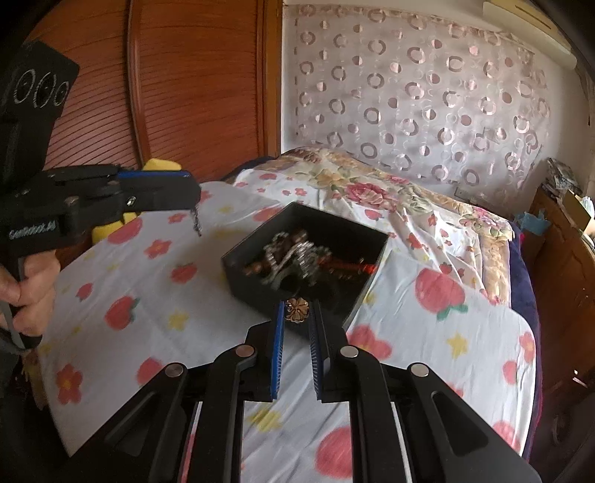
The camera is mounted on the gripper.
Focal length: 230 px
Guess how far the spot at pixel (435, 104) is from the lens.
125.0 centimeters from the camera.
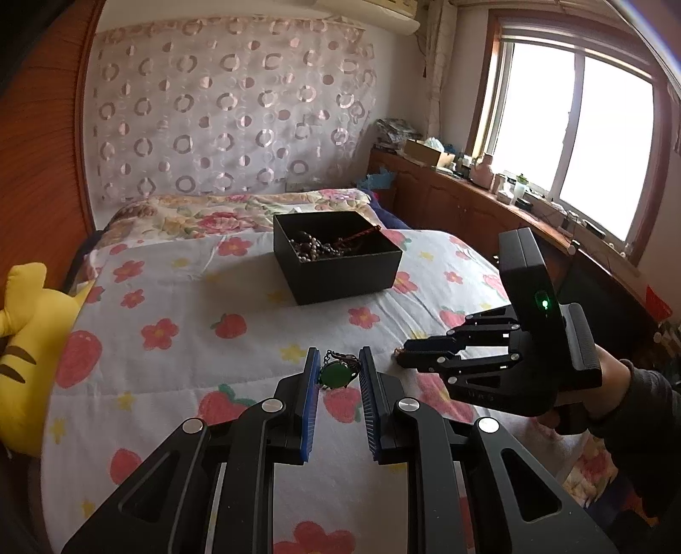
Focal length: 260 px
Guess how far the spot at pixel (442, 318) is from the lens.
30.6 centimeters from the camera.
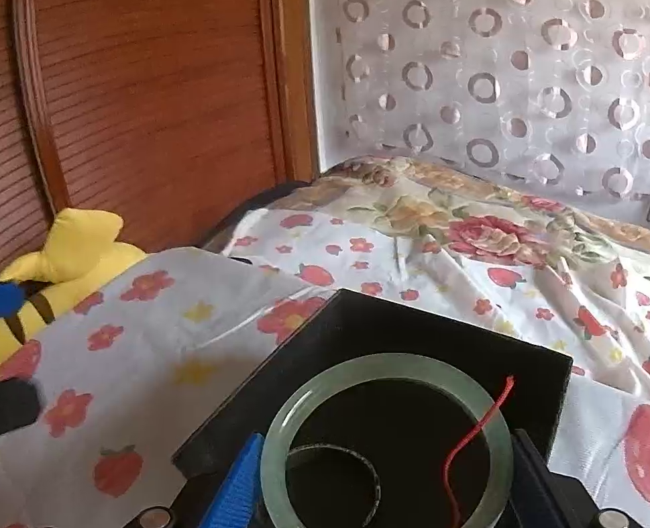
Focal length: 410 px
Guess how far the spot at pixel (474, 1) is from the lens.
149.1 centimeters from the camera.
